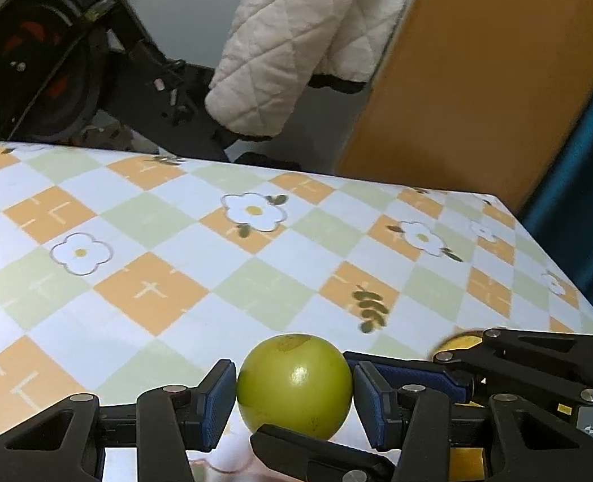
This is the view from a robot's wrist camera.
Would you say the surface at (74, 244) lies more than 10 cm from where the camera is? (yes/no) Yes.
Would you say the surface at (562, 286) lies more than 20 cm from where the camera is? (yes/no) Yes.
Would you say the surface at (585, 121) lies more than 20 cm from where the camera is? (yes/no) Yes.
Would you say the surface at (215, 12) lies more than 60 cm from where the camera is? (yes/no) Yes.
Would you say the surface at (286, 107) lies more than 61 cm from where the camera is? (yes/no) Yes.
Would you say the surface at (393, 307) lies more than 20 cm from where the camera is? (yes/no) Yes.
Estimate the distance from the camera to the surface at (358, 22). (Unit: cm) Roughly 68.7 cm.
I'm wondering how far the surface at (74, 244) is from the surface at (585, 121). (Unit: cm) Roughly 69.2 cm.
